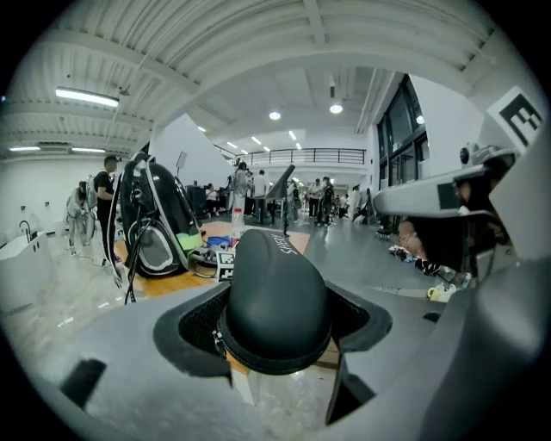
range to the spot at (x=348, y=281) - 128 cm
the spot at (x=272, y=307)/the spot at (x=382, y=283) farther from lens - the spot at (x=382, y=283)
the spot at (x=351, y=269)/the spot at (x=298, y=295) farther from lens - the spot at (x=351, y=269)
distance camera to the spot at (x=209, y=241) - 73 cm
